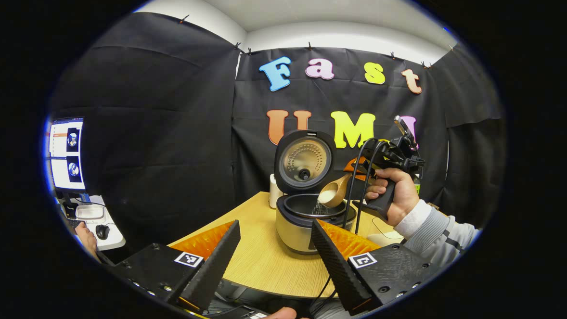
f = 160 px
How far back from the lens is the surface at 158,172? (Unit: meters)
0.621m or so.
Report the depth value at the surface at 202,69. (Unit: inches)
Close to 29.9in.
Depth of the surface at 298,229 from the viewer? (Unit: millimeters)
Approximately 353mm.
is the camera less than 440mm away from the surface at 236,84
Nope
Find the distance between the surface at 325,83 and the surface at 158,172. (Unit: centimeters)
approx 131.0cm
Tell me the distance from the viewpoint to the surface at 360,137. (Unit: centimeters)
Its depth is about 103.1cm.
